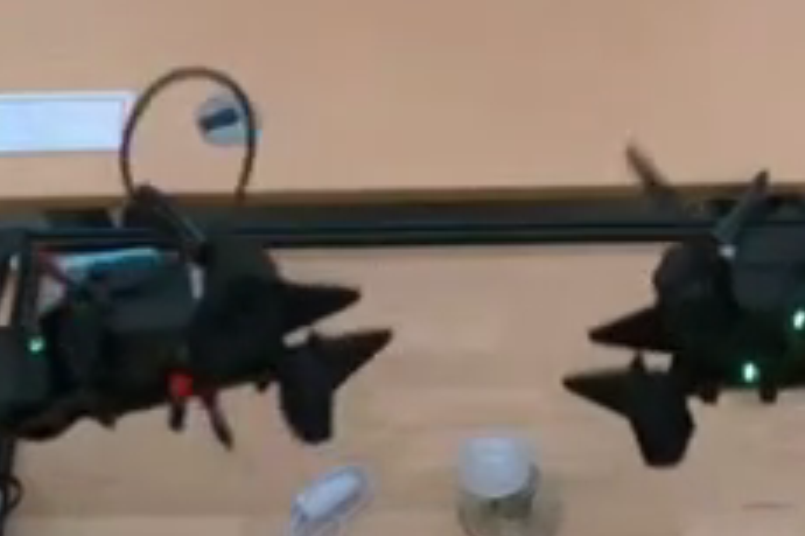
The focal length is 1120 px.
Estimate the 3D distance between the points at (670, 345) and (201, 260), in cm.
35.0
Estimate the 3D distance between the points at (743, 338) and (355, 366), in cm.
27.6
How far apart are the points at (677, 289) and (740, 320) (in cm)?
5.9
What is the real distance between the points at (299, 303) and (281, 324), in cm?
2.2
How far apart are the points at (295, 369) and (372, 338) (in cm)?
8.6
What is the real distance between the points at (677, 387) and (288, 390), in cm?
25.9
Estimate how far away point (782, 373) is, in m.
0.731
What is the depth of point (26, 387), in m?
0.731
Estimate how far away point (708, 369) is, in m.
0.755
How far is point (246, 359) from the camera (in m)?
0.789
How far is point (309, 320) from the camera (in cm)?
87.1
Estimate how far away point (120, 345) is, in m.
0.705
